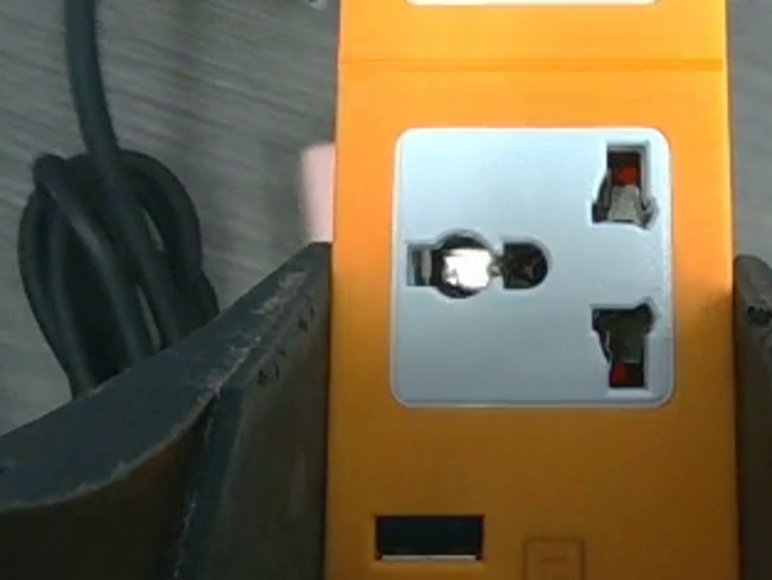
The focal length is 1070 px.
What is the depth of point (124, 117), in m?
0.294
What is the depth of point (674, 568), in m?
0.119
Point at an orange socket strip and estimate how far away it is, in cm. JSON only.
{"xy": [533, 556], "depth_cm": 11.9}
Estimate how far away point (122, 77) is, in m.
0.296
